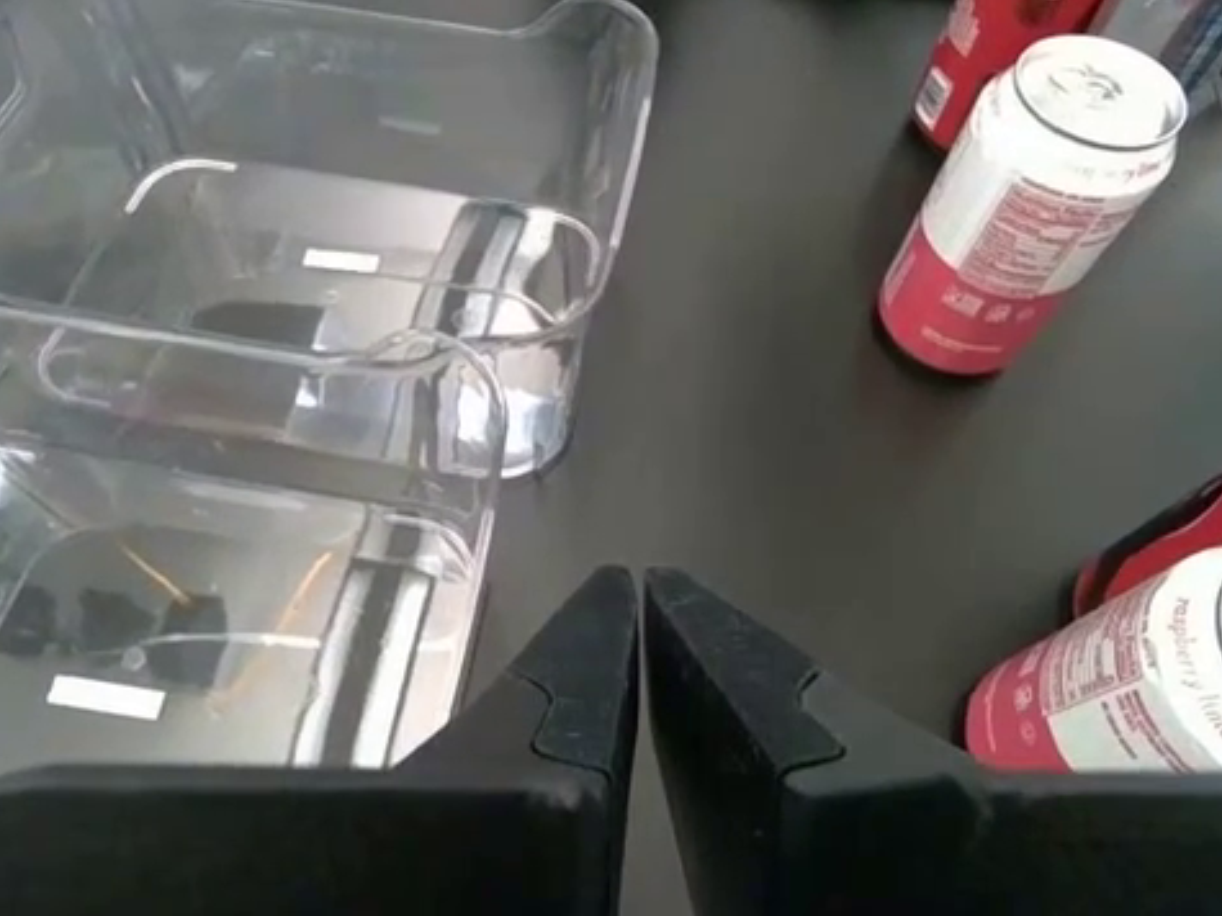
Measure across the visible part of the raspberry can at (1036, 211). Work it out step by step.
Real span ≈ 6.4 cm
Endpoints: (956, 146), (1095, 259)
Span in the image = √((1095 − 956)² + (259 − 146)²) = 179 px
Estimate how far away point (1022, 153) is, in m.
0.270
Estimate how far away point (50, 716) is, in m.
0.281
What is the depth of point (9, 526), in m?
0.314
